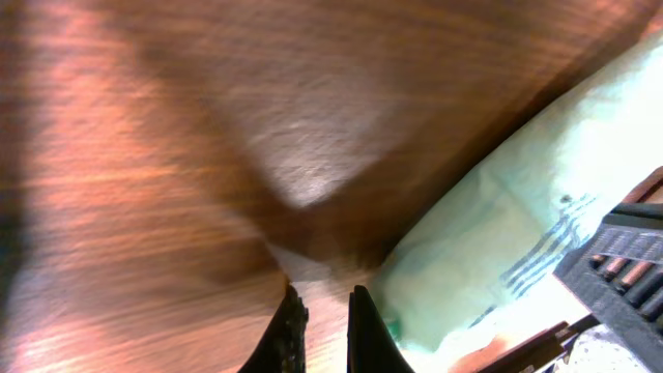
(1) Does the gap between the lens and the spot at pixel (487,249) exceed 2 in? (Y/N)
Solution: Y
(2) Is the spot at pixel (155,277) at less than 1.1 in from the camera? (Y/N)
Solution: N
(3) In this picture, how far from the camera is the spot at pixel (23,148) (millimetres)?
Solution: 44 mm
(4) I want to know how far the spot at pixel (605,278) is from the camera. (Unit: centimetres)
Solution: 10 cm
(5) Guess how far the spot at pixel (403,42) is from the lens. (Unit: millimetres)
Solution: 62 mm
